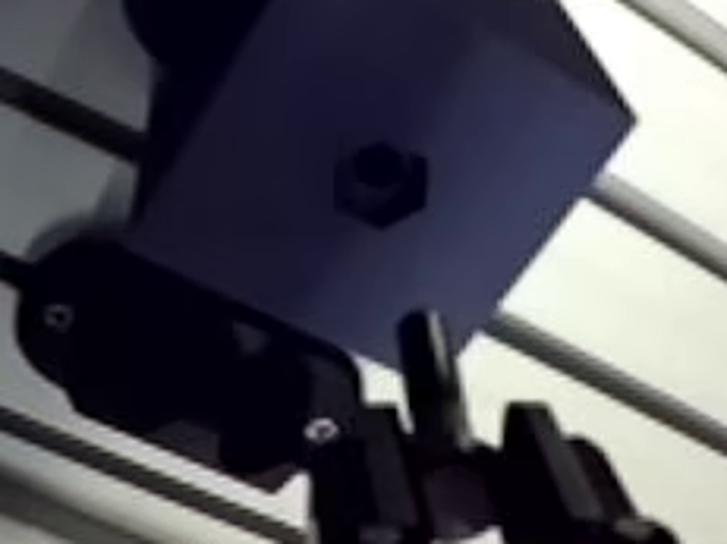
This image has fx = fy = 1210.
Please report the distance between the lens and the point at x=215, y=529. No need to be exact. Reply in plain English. The distance between the lens and the point at x=215, y=529 is 38 centimeters.
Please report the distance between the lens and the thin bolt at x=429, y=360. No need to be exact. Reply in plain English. The distance between the lens and the thin bolt at x=429, y=360 is 20 centimeters.
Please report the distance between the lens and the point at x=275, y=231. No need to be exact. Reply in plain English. The distance between the lens and the point at x=275, y=231 is 24 centimeters.
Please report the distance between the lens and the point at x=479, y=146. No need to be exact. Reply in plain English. The distance between the lens and the point at x=479, y=146 is 23 centimeters.
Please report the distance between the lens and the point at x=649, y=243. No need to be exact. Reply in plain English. The distance between the lens and the point at x=649, y=243 is 33 centimeters.
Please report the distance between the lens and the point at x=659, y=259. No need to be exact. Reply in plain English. The distance between the lens and the point at x=659, y=259 is 33 centimeters.
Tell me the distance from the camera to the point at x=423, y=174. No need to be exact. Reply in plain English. In this image, the depth of the point at x=423, y=174 is roughly 24 centimeters.
